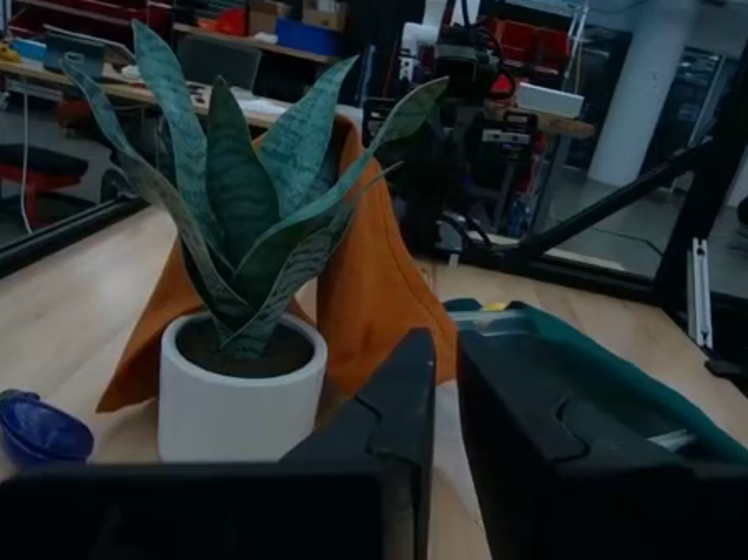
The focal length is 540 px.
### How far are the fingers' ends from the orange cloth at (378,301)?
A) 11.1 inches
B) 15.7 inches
A)

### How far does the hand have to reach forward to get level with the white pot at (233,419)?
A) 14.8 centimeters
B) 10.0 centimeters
A)

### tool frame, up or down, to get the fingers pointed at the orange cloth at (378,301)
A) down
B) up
A)

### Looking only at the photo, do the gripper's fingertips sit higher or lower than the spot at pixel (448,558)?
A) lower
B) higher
B)

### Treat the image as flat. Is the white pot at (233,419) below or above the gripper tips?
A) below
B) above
A)

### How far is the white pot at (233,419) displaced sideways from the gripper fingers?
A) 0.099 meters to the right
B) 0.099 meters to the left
B)

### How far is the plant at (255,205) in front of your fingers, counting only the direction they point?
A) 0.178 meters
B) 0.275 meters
A)

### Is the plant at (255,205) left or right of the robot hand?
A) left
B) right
A)

